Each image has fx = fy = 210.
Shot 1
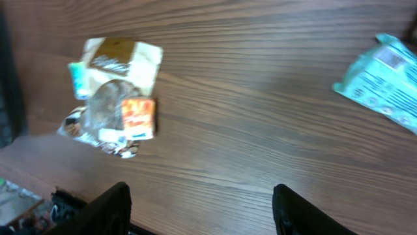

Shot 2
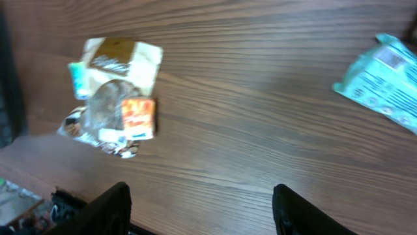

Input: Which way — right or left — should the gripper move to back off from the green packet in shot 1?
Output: Left.
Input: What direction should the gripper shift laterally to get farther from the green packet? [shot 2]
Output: Left.
